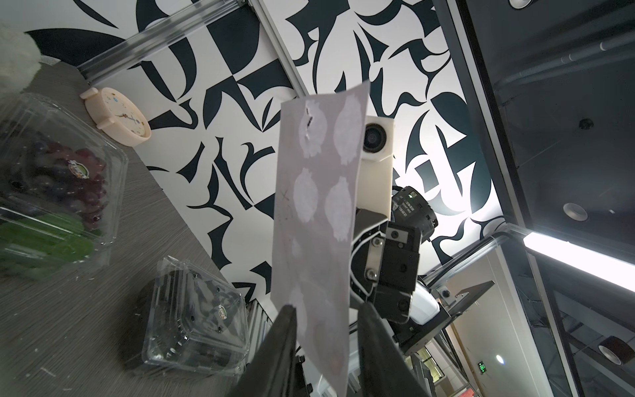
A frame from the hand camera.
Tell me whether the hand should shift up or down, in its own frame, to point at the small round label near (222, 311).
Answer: down
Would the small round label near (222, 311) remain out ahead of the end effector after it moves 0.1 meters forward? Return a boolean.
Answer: True
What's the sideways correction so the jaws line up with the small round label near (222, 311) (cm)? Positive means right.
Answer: -19
